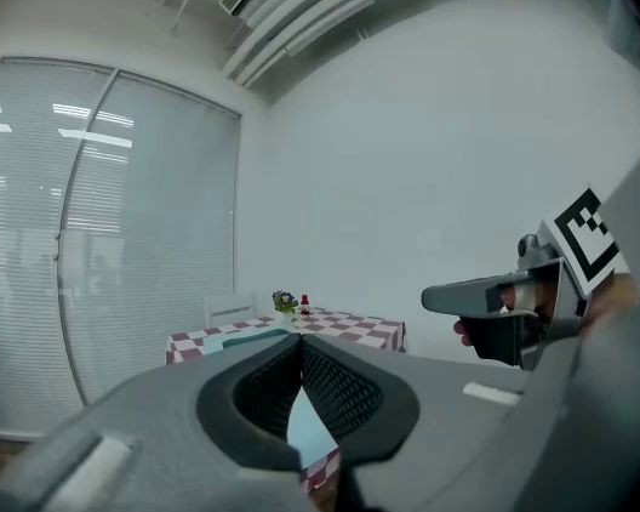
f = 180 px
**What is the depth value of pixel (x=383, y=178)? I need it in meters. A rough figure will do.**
0.87

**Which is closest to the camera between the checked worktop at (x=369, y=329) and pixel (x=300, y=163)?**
checked worktop at (x=369, y=329)

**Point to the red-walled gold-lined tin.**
not in frame

